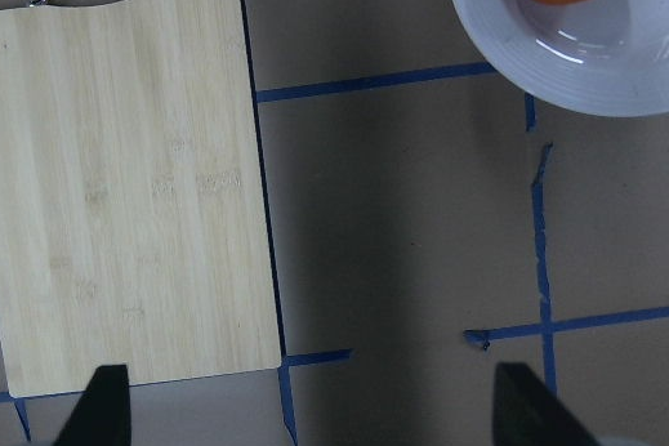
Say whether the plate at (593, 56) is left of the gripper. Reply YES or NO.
NO
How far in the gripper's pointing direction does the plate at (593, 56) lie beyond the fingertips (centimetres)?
30.7 centimetres
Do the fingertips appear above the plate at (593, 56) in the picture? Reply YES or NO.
NO
